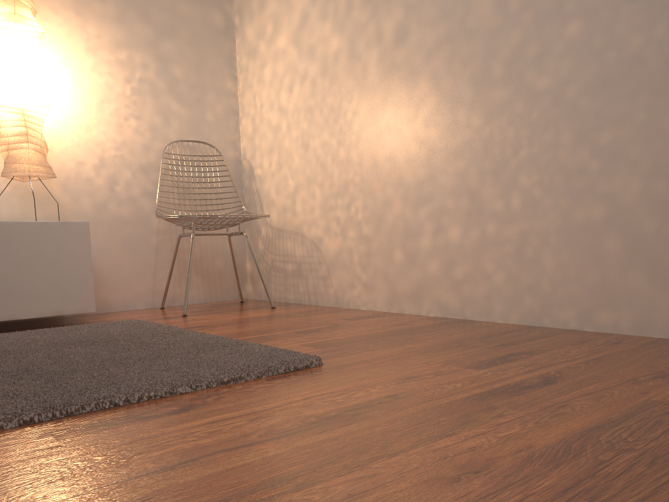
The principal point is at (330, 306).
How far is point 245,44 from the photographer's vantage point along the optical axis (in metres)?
3.26

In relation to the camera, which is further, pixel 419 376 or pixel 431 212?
pixel 431 212

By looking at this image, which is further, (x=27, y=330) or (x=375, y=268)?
(x=375, y=268)

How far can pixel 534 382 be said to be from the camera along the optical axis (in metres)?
1.22

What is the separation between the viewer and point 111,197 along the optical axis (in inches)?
116

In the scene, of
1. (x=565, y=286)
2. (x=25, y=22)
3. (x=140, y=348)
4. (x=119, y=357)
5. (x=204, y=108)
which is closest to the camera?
(x=119, y=357)

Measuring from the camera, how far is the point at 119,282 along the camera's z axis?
3002mm

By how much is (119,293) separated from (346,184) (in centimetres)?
131

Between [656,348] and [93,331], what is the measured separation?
1.82 m

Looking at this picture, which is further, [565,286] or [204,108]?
[204,108]

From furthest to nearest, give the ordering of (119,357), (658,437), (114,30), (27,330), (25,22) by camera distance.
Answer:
(114,30), (25,22), (27,330), (119,357), (658,437)

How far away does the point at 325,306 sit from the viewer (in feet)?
9.46

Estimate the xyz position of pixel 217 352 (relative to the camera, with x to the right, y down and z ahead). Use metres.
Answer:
(-0.31, 0.13, 1.59)

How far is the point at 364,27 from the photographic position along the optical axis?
2523 mm

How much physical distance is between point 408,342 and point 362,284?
96 centimetres

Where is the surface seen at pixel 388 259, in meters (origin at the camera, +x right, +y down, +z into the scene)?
(0.26, -0.21, 2.54)

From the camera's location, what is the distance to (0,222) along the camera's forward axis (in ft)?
7.37

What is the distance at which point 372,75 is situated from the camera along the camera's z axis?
8.25 feet

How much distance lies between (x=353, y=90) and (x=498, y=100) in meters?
0.80

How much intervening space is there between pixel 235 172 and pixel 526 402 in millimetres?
2674

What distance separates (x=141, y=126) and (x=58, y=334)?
1.42 m

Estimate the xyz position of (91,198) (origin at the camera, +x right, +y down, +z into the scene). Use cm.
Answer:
(-119, -54, 289)

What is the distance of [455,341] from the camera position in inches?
69.2
